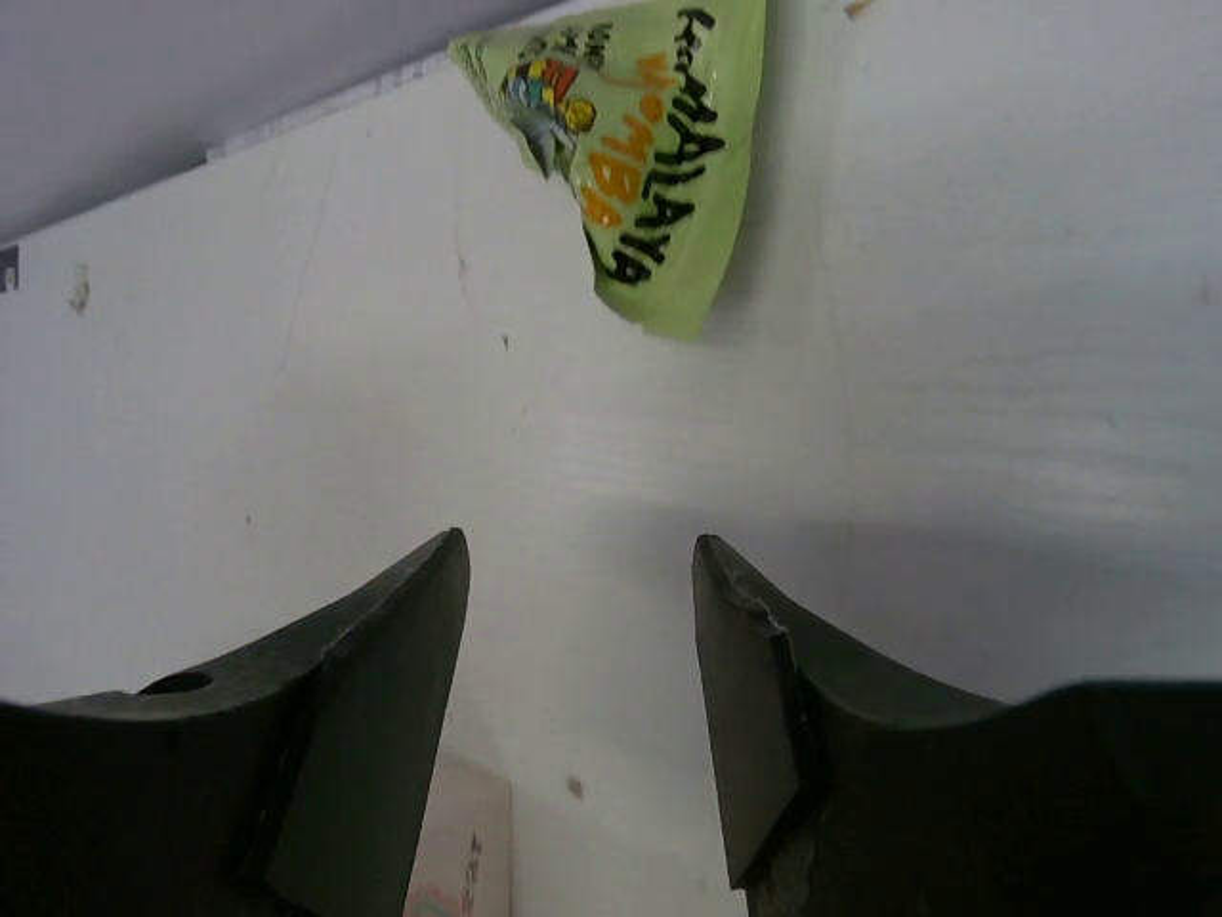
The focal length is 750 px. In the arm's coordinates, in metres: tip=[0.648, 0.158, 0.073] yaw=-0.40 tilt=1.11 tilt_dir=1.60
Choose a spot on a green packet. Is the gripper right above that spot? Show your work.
Green packet: pixel (640, 157)
Going straight down, the gripper lands at: (697, 547)
Offset right in the picture ≈ 0.001 m
Offset up in the picture ≈ 0.088 m
Picture right, in the arm's axes = (cos(yaw), sin(yaw)) = (cos(-0.40), sin(-0.40)) = (0.921, -0.389)
Picture up, in the arm's axes = (-sin(yaw), cos(yaw)) = (0.389, 0.921)
Move = offset right × picture right + offset up × picture up = 0.001 × (0.921, -0.389) + 0.088 × (0.389, 0.921) = (0.035, 0.081) m
Goal = tip + move = (0.648, 0.158) + (0.035, 0.081) = (0.683, 0.239) m
Length of the move = √(0.035² + 0.081²) = 0.088 m
Lined up (within 0.02 m)? 0.088 ≥ 0.02, so no
